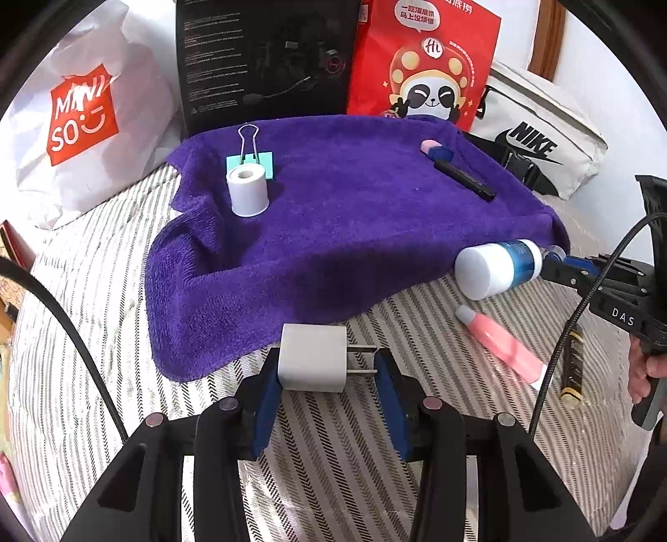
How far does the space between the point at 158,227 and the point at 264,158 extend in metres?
0.110

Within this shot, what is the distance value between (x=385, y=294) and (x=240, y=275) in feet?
0.271

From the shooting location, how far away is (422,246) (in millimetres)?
134

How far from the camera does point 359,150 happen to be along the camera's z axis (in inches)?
10.12

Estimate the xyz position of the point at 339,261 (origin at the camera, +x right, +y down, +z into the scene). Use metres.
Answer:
(0.005, -0.013, 0.121)

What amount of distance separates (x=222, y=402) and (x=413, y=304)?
4.80 inches

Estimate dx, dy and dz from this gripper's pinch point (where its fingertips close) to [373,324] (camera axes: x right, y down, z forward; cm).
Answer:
(2.6, -1.4, 1.3)

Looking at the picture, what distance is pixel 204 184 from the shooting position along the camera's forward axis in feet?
0.526

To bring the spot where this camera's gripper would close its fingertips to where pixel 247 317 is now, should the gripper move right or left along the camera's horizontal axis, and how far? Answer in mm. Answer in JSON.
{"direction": "left", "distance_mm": 38}

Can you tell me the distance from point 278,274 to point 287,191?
114 millimetres

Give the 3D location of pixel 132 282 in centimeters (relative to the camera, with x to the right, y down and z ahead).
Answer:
(-14.1, -0.4, 14.5)

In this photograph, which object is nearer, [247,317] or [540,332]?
[247,317]

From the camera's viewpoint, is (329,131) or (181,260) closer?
(181,260)

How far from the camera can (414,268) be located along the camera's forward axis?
143 mm

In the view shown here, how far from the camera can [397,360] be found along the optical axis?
0.433 ft

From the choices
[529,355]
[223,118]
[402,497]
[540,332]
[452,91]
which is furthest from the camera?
[452,91]

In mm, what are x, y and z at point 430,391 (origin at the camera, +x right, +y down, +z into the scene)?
(55, 55, 122)

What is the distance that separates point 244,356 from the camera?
126 mm

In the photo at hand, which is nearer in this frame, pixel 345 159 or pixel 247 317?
pixel 247 317

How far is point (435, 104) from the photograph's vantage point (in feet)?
0.909

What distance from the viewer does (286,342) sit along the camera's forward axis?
0.107 m

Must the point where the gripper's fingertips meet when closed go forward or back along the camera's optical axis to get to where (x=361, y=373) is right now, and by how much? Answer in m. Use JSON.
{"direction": "back", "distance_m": 0.020}

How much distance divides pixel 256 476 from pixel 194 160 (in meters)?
0.227

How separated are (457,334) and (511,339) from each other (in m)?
0.039

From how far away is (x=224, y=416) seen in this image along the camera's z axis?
6.6 centimetres

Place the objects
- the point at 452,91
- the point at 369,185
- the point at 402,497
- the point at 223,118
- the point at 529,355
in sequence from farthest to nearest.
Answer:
the point at 452,91
the point at 223,118
the point at 369,185
the point at 529,355
the point at 402,497

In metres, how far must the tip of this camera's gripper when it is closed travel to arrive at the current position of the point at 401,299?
0.058
